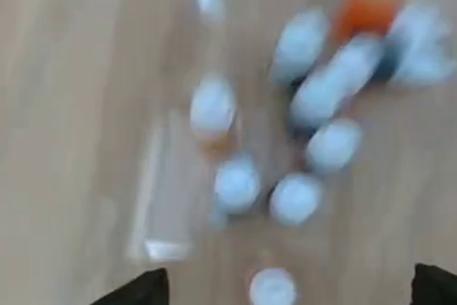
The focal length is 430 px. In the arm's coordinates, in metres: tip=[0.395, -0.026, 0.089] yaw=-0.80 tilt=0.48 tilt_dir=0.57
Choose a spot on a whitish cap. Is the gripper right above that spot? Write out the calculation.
Whitish cap: at (271, 286)
Spot straight below the gripper: (249, 268)
Gap right in the picture ≈ 0.005 m
Gap up in the picture ≈ -0.006 m
Picture right, in the arm's axes = (cos(yaw), sin(yaw)) = (cos(-0.80), sin(-0.80)) = (0.697, -0.717)
Picture up, in the arm's axes = (-sin(yaw), cos(yaw)) = (0.717, 0.697)
Move = gap right × picture right + gap up × picture up = 0.005 × (0.697, -0.717) + (-0.006) × (0.717, 0.697) = (-0.001, -0.008) m
Target = tip + move = (0.395, -0.026) + (-0.001, -0.008) = (0.394, -0.034) m
Length of the move = √((-0.001)² + (-0.008)²) = 0.008 m
Lined up (within 0.02 m)? 0.008 < 0.02, so yes
